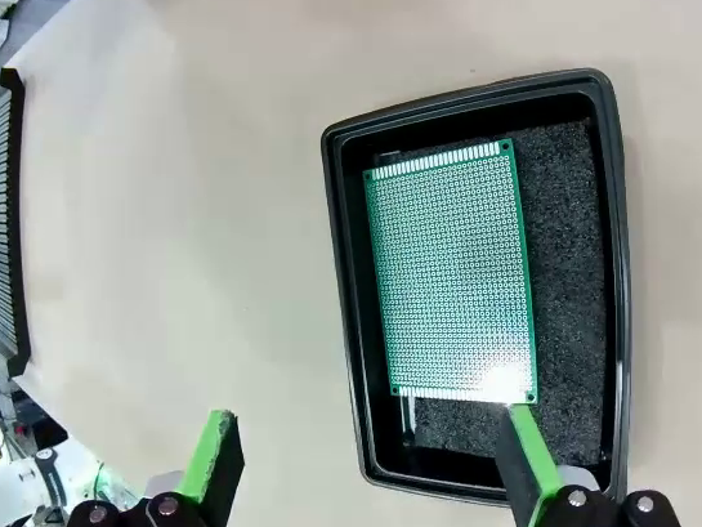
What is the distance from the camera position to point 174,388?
37.6 centimetres

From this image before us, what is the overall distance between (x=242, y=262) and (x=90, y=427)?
1.265 ft

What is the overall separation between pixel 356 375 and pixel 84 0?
0.535 m

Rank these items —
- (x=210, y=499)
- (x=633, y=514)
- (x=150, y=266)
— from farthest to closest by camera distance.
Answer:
(x=150, y=266), (x=210, y=499), (x=633, y=514)

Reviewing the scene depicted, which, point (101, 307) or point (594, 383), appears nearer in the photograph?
point (594, 383)

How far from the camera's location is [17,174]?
0.566 m

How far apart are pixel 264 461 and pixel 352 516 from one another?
3.17 inches

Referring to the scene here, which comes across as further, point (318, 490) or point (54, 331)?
point (54, 331)

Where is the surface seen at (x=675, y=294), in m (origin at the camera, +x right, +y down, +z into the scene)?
(0.142, 0.012, 0.168)

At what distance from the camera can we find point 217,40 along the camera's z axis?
306mm

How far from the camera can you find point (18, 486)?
0.654 metres

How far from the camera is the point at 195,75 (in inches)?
12.67

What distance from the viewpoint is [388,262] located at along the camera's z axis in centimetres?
23.5

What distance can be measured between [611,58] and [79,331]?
1.847 feet

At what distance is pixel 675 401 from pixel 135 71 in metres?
0.465

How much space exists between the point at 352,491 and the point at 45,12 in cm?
375.5

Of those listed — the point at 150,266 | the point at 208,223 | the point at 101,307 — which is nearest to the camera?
the point at 208,223

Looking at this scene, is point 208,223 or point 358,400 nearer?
point 358,400

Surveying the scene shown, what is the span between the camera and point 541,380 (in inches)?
7.71

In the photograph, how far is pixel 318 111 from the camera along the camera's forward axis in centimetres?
26.3

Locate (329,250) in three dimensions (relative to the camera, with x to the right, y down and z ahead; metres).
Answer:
(-0.013, -0.008, 0.269)

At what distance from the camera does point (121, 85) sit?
0.382 meters

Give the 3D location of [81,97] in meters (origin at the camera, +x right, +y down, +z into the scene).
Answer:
(-0.299, -0.189, 0.433)
